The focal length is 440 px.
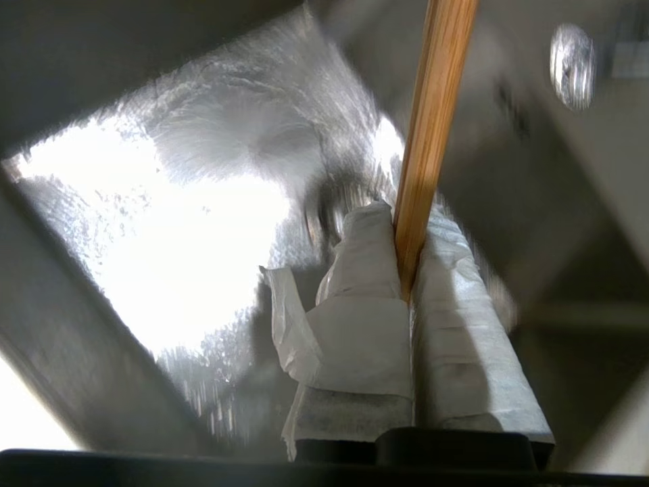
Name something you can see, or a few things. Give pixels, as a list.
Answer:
- chopsticks (432, 129)

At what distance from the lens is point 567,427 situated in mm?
353

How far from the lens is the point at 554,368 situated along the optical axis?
0.420 metres

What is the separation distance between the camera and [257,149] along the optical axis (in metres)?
0.502

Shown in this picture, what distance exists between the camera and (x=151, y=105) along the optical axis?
0.479 metres

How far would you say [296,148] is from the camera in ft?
1.702
